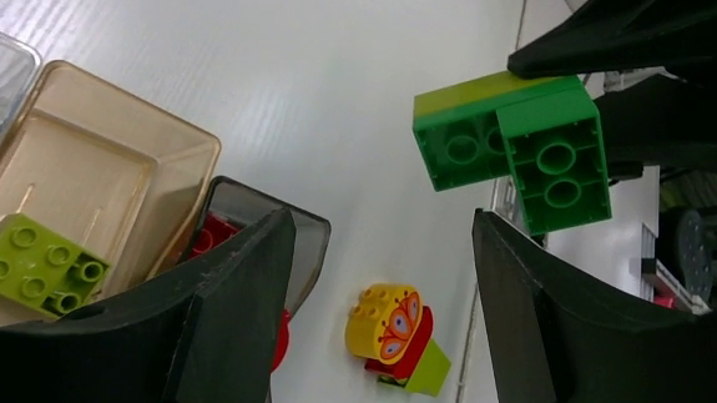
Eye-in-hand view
Suppose a caption reads 'the green lego at (48, 275) appears on the right side of the green brick at (553, 131)'. Is the caption in error? -> yes
On a slide of this picture viewed from its printed side, which way from the green brick at (553, 131) is the green lego at (48, 275), left or right? -> left
